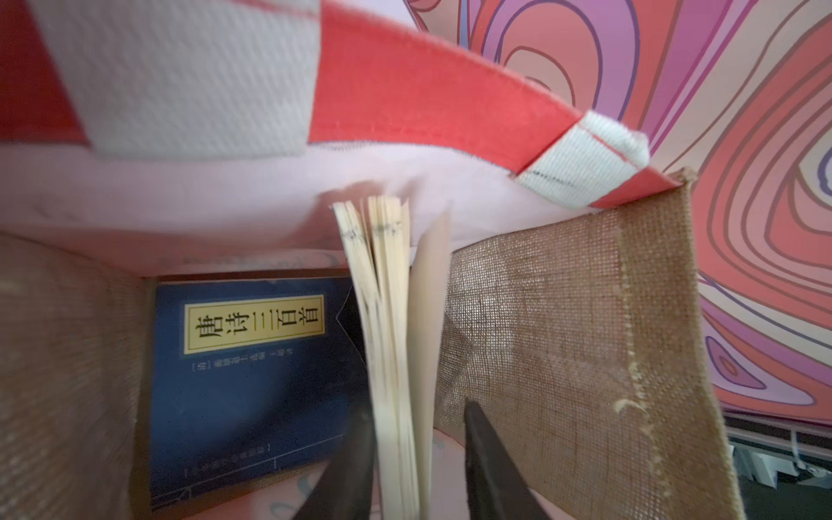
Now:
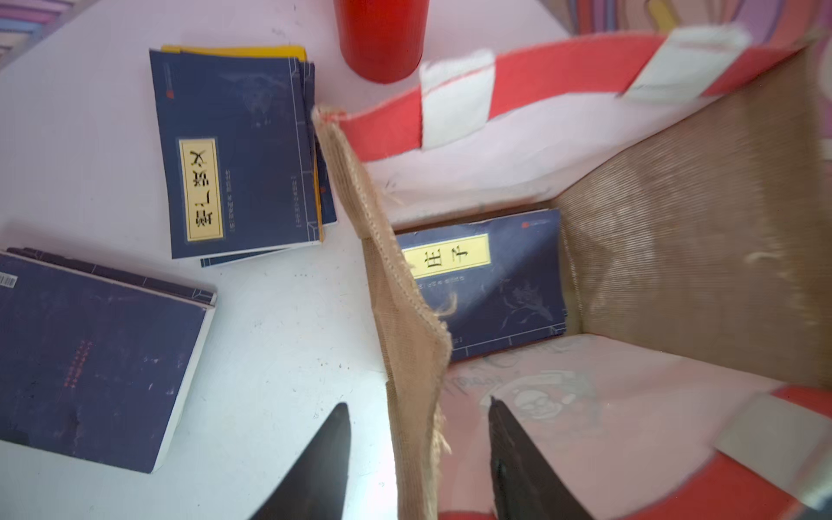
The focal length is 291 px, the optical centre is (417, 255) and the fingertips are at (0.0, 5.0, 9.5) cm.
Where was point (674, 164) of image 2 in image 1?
[546, 268]
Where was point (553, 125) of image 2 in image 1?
[428, 186]
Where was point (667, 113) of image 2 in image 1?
[551, 212]
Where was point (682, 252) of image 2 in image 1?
[542, 366]
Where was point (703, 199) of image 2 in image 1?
[571, 316]
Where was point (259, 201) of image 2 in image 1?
out of view
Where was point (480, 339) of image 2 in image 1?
[293, 446]
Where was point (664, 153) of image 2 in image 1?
[536, 253]
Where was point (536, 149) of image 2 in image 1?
[402, 210]
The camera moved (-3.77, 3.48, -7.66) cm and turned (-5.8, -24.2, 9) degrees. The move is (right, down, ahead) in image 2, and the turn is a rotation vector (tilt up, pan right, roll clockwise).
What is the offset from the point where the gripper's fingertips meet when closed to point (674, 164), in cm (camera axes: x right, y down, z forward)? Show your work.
In image 1: (546, 268)
Lens distortion: small
With the camera's turn undone = (546, 268) rotated by (5.8, 24.2, -9) degrees = (740, 197)
Parallax in x = 740 - 674 = 66 px
Pixels from centre = 740 - 417 = 323 px
Depth = (focal length · move right - pixels from centre · move ahead) / parallax = (291 · (-3.77) - 323 · (-7.66)) / 66 = (-1097.07 - (-2474.18)) / 66 = 1377.11 / 66 = 20.9 cm
Right of the camera ≈ 18.5 cm
Down from the camera ≈ -6.1 cm
From the fingertips = (right, down, depth) - fingertips = (18.5, -6.1, 20.9) - (0.0, 5.0, 9.5) = (18.5, -11.1, 11.4) cm
Between the fingers? no
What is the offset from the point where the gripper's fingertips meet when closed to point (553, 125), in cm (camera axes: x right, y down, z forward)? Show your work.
In image 1: (428, 186)
Lens distortion: small, but non-square pixels can throw off triangulation
Depth ≈ 18.1 cm
Right of the camera ≈ 8.5 cm
Down from the camera ≈ -7.6 cm
From the fingertips = (right, down, depth) - fingertips = (8.5, -7.6, 18.1) - (0.0, 5.0, 9.5) = (8.5, -12.6, 8.6) cm
Between the fingers? no
